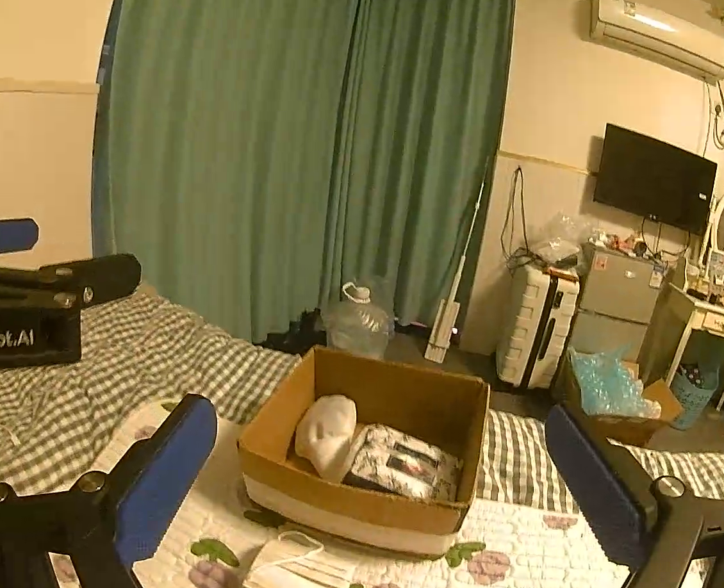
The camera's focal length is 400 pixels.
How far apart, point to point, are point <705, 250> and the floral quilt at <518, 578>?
The distance is about 217.2 centimeters.

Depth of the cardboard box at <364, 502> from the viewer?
Roughly 30.4 centimeters.

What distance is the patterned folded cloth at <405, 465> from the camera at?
36.6 centimeters or so.

